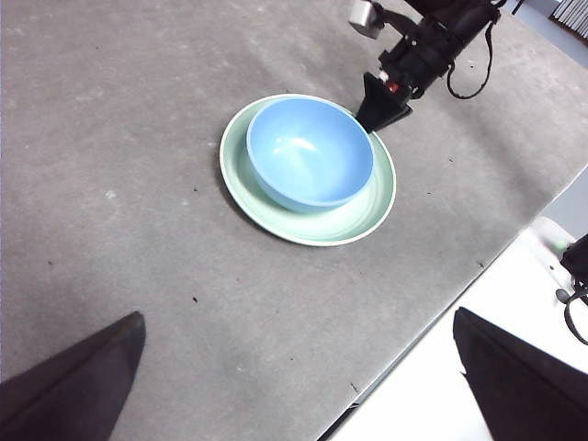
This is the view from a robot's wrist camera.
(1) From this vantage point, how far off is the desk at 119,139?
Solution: 0.446 m
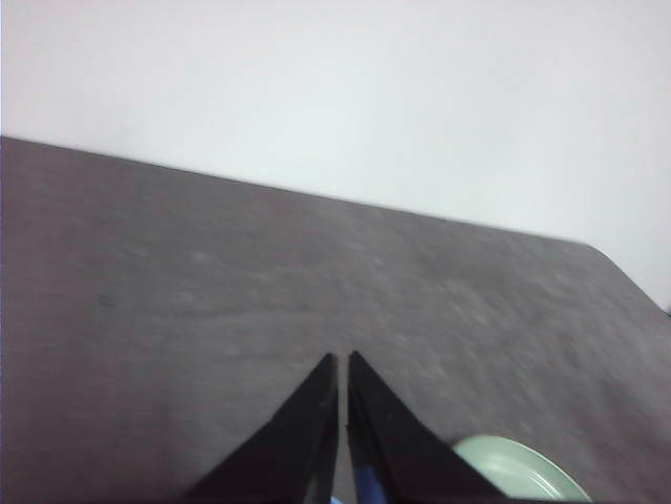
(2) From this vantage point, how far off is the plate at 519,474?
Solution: 0.494 m
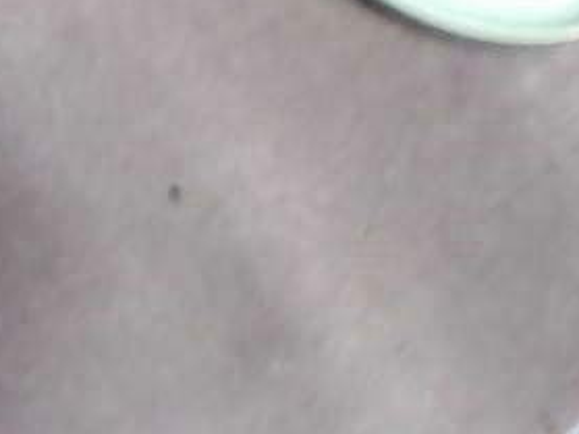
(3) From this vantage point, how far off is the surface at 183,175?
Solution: 0.352 m
